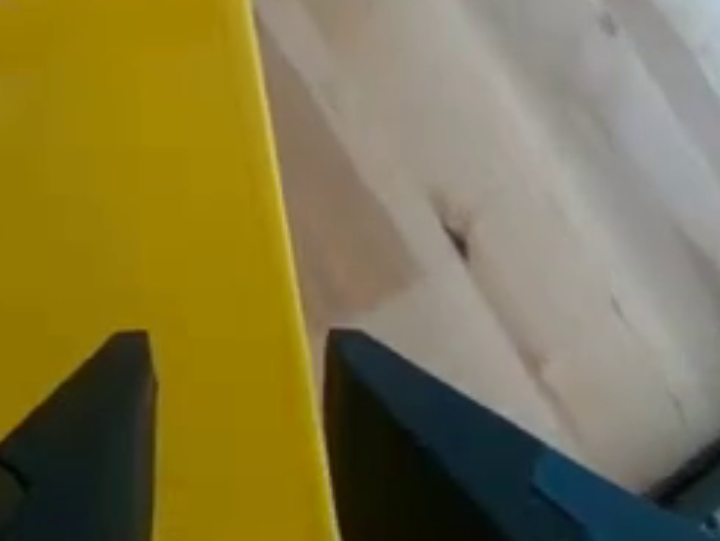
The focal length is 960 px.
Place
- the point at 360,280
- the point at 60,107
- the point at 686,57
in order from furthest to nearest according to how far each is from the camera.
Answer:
the point at 686,57 → the point at 360,280 → the point at 60,107

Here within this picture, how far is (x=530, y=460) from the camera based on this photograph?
7.9 cm

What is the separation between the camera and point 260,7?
11.38 inches

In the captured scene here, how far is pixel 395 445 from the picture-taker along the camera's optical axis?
85 mm

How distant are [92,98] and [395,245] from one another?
0.10 m

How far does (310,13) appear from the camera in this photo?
0.29 meters

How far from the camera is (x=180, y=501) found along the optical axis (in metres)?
0.25

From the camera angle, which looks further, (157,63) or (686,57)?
(686,57)

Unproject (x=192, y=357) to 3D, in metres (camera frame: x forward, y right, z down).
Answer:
(0.257, -0.046, 0.023)

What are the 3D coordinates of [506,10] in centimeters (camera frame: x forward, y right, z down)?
(31.9, 4.5, -8.4)

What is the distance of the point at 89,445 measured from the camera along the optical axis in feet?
0.24

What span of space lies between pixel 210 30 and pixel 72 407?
201 mm

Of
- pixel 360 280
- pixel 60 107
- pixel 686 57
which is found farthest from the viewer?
pixel 686 57

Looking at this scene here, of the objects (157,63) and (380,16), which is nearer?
(157,63)

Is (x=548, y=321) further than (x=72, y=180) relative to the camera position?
Yes

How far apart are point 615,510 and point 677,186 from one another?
275 mm

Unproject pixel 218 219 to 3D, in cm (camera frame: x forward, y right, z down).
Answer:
(26.2, -3.9, -1.4)

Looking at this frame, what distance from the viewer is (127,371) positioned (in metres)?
0.09

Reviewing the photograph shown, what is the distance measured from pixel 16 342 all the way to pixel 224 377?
57 mm

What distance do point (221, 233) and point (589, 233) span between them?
0.395 ft

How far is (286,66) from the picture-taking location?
28.9 cm

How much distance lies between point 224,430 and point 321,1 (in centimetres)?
13.5

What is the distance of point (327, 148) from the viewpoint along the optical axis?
29.0cm
